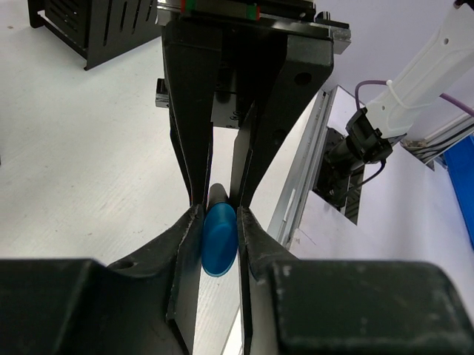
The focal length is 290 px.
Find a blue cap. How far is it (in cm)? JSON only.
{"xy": [220, 240], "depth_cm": 12.9}
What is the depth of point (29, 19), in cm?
44.1
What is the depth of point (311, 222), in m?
0.491
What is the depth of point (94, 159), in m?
0.379
